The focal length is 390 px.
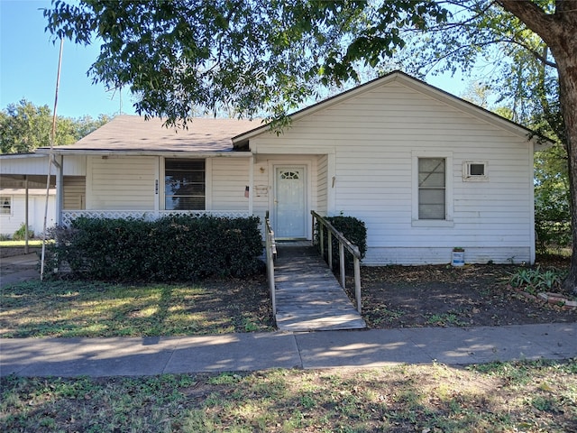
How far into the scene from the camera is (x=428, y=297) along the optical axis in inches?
289

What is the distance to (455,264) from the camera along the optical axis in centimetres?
1026

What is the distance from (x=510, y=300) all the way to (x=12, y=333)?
7.96m

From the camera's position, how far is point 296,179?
11.7 metres

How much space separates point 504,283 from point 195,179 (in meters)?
8.27

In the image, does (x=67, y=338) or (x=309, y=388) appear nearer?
(x=309, y=388)

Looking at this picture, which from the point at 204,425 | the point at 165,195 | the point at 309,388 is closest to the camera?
the point at 204,425

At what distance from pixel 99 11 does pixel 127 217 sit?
5.23 meters

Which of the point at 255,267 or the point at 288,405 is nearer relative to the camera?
the point at 288,405

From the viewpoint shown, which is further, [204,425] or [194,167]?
[194,167]

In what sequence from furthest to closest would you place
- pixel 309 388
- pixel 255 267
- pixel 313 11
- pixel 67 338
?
1. pixel 255 267
2. pixel 313 11
3. pixel 67 338
4. pixel 309 388

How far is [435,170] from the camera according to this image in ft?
34.9

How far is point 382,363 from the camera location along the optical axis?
4.32m

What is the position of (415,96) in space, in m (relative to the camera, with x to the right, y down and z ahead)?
(3.41, -3.22, 10.49)

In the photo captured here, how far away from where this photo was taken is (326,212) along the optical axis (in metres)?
10.4

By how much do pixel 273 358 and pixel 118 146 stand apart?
26.2ft

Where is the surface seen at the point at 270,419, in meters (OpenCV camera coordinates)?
(-0.14, 1.62, 3.13)

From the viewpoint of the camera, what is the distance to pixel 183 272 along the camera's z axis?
8852 mm

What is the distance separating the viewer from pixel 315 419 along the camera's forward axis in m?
3.14

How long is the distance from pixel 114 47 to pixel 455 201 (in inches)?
348

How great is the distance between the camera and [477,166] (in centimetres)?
1059

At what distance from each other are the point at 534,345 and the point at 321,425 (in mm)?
3409

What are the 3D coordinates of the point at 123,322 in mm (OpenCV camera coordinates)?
(-2510, 1607, 5910)
